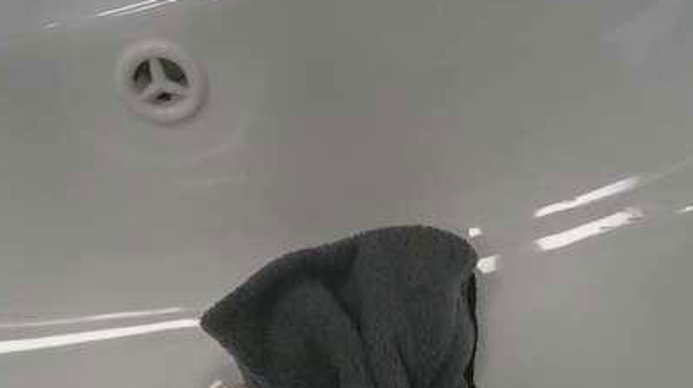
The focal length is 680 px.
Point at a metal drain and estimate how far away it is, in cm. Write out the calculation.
Position in the image: (159, 74)
Opposite edges: (140, 42), (179, 119)
Size in the image = √((179 - 140)² + (119 - 42)²) = 86 px
True size ≈ 2.6 cm
Depth = focal length · true size / size in the image = 680 · 2.6 / 86 = 20.6 cm
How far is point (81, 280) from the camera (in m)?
0.26
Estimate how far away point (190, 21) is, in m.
0.21
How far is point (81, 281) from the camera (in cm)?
26.2
